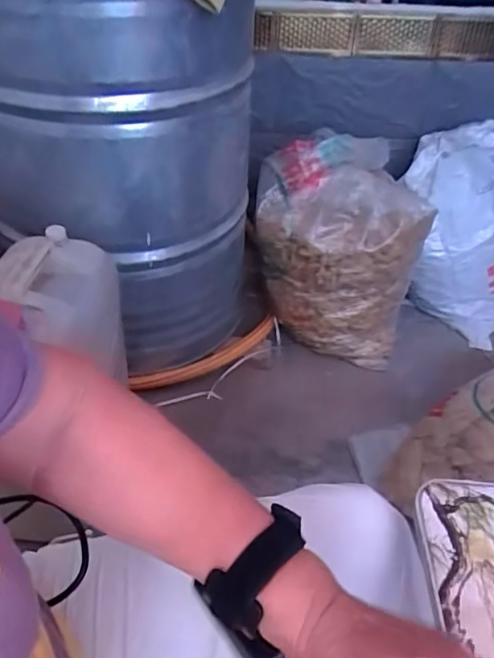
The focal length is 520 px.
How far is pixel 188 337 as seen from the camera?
1.233 meters

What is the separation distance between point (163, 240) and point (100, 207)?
0.141m

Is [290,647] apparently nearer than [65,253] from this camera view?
Yes

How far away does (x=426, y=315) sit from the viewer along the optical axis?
4.868ft

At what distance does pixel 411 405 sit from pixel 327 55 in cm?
105.0

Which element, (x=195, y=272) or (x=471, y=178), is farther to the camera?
(x=471, y=178)

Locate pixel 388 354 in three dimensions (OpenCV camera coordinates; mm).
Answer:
(360, 65, 1322)

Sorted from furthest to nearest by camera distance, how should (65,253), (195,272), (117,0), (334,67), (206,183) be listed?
(334,67) > (195,272) > (206,183) > (65,253) > (117,0)

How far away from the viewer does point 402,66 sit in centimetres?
138.6

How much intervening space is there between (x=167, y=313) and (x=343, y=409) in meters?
0.453

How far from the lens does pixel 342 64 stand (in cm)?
149.6

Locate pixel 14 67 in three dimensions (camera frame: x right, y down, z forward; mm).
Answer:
(-374, -422, 837)

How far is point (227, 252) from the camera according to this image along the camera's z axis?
1.228 meters

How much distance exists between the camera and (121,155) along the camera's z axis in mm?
911

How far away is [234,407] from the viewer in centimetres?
120.4

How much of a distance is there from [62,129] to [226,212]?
15.34 inches

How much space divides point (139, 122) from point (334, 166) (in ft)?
1.591

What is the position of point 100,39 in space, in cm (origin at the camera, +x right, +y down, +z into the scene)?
(-21.9, -43.5, 77.8)

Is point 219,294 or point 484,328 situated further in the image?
point 484,328

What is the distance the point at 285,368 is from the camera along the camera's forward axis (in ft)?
4.252

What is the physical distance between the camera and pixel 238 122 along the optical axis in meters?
1.080

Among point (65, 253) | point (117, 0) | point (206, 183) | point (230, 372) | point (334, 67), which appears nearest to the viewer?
point (117, 0)

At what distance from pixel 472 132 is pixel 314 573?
122.7 centimetres
